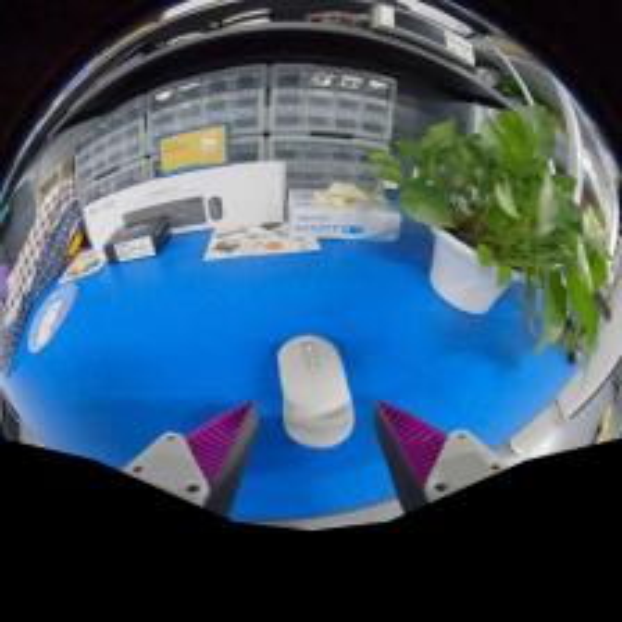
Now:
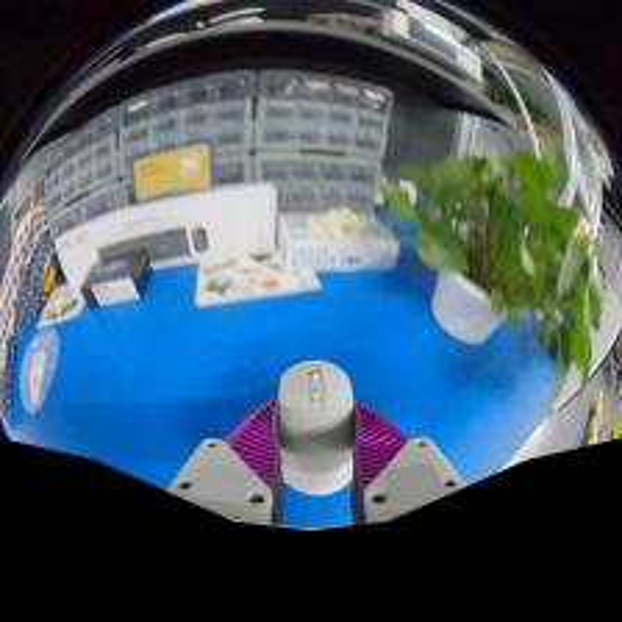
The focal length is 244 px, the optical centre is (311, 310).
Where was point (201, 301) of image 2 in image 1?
[208, 258]
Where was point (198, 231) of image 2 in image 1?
[214, 200]
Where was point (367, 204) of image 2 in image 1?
[375, 183]
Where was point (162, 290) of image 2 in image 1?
[179, 251]
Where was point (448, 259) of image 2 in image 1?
[435, 218]
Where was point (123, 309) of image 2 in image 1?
[140, 266]
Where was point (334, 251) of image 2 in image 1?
[336, 219]
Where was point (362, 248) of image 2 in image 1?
[364, 219]
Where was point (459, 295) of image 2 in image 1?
[451, 257]
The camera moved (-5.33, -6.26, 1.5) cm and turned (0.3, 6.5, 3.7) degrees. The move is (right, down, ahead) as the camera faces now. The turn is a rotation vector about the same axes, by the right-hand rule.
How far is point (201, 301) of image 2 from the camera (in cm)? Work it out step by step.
Same point in image 1: (208, 258)
Lens distortion: too large to triangulate
Depth ≈ 35.9 cm
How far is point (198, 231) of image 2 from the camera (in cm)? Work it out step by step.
Same point in image 1: (214, 200)
Lens distortion: too large to triangulate
Depth ≈ 39.6 cm
